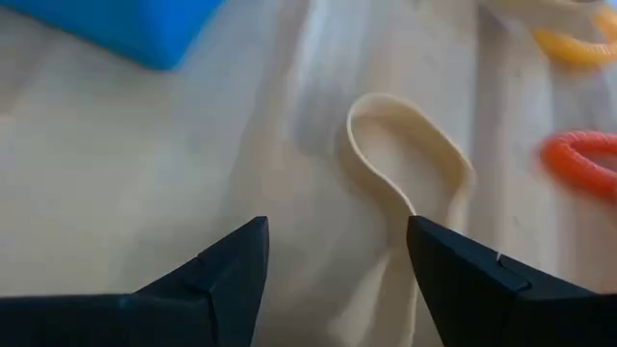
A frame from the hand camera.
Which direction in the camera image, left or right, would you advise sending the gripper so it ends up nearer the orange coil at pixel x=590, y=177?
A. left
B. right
B
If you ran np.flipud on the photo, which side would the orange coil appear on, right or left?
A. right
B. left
A
